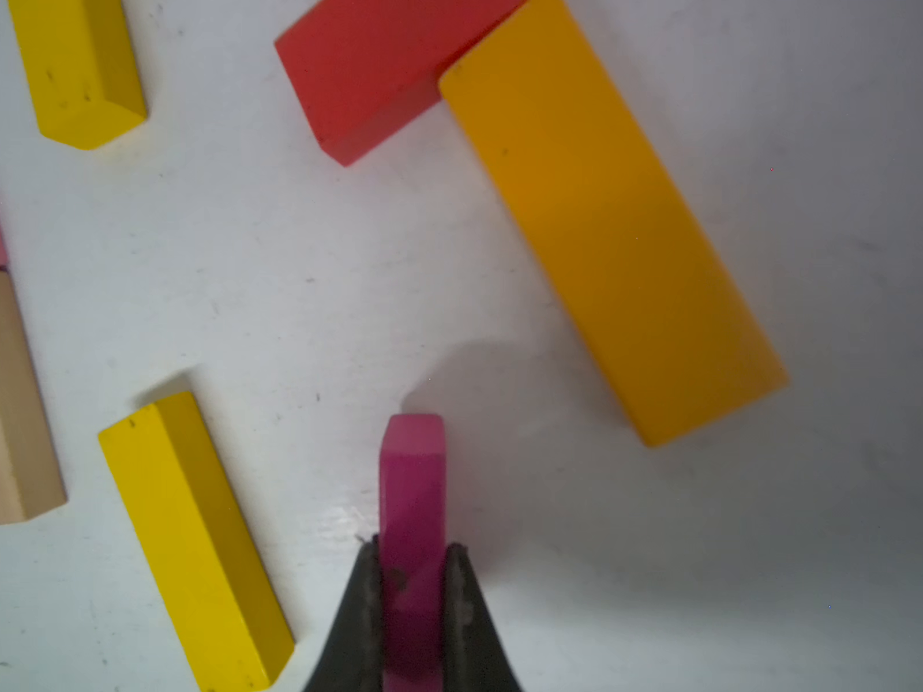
1. Relative to the gripper, is the long yellow wooden bar at 190,539 on the left? Answer yes or no.
Yes.
2. Is the target, the amber wooden bar at 615,221, left or right of where the fingers are?
Right.
3. Question for the scene: gripper goes 9 millimetres ahead in its facing direction — is the amber wooden bar at 615,221 still beyond it? Answer yes or no.
Yes.
